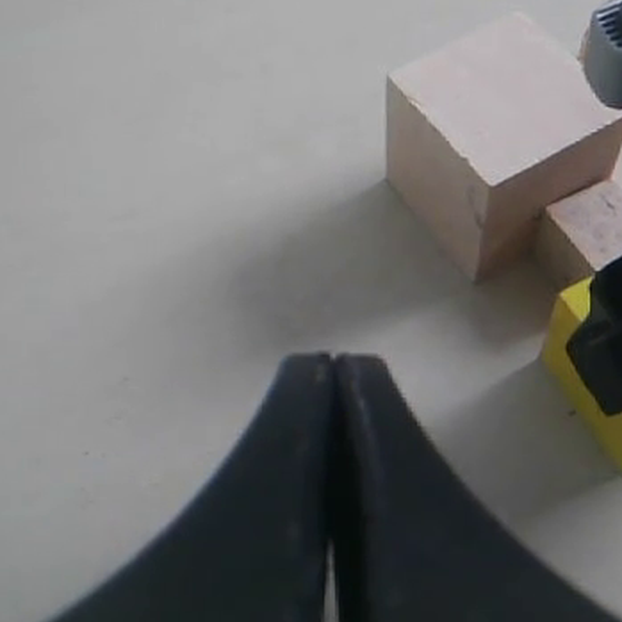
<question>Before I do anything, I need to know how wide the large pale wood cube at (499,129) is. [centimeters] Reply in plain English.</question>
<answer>Close to 10.7cm.</answer>
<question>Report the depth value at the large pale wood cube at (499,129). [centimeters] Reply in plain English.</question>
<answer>I'd say 38.0cm.</answer>
